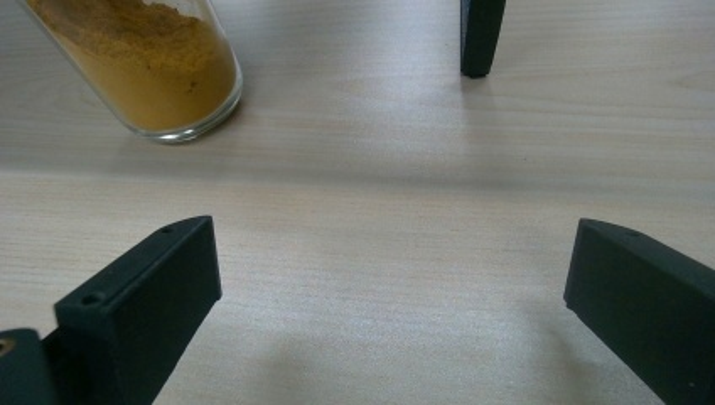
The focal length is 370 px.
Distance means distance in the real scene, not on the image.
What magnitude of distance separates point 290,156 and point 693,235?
0.182 meters

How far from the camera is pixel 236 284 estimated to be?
6.20 inches

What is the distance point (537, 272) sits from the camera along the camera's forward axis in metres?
0.145

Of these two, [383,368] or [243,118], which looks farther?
[243,118]

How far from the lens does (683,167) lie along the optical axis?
164 millimetres

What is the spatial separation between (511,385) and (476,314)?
26mm

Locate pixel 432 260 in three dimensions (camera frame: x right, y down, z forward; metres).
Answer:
(0.031, 0.024, 0.153)

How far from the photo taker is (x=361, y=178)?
0.183m

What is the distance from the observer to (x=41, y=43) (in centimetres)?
32.0

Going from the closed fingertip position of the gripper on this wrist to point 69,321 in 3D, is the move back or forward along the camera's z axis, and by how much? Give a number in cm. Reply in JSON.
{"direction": "back", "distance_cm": 5.7}

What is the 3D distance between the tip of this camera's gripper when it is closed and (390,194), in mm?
63

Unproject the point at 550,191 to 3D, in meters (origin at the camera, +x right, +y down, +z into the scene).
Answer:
(0.088, -0.005, 0.165)

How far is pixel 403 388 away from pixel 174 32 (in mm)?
182

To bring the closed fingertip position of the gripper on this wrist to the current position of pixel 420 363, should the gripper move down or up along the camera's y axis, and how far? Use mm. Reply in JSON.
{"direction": "down", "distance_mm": 51}

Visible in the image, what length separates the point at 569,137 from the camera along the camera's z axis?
18.1cm

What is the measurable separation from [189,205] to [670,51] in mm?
280

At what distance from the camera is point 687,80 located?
7.70 inches

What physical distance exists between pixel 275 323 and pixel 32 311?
0.368ft

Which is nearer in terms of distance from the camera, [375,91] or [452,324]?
[452,324]

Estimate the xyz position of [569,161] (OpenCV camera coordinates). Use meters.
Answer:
(0.101, -0.019, 0.173)

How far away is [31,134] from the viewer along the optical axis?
238 mm

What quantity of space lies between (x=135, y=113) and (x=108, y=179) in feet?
0.134

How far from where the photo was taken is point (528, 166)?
17.4 centimetres

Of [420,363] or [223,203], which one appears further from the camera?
[223,203]

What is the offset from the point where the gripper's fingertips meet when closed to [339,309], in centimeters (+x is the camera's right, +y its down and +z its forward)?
(-1.6, 3.6, 3.3)
